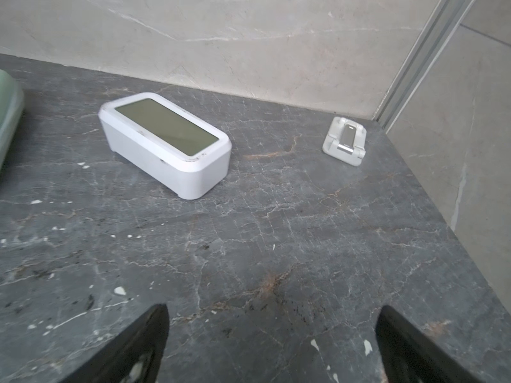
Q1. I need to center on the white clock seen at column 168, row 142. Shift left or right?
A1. left

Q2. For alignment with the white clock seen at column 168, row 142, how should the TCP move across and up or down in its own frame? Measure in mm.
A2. left 113 mm / up 33 mm

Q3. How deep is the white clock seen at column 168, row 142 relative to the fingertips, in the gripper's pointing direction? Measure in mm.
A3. around 149 mm

